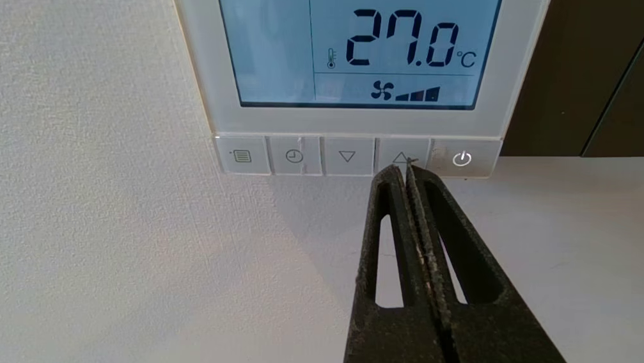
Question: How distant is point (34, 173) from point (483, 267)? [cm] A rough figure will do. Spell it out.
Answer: Seventeen centimetres.

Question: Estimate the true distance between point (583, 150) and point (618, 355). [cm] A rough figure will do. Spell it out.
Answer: Twenty centimetres.

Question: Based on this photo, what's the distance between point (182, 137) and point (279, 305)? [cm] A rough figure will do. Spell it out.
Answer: Eleven centimetres.

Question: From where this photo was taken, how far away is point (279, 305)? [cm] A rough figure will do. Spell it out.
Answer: Twenty-two centimetres.

